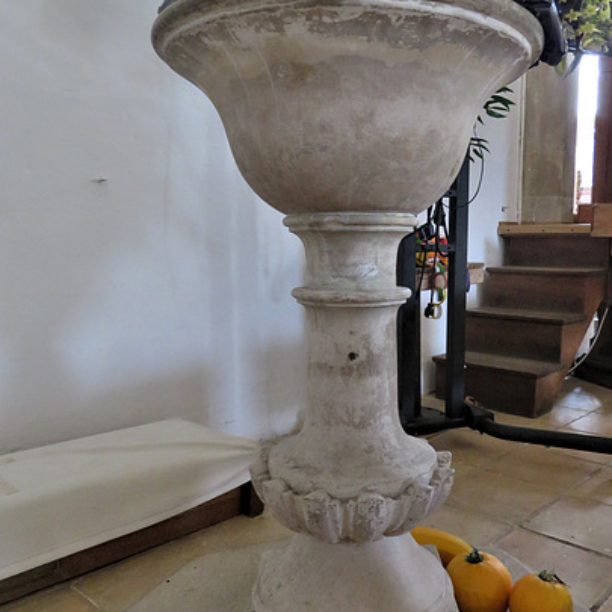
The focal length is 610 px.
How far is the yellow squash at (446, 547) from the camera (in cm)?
119.0
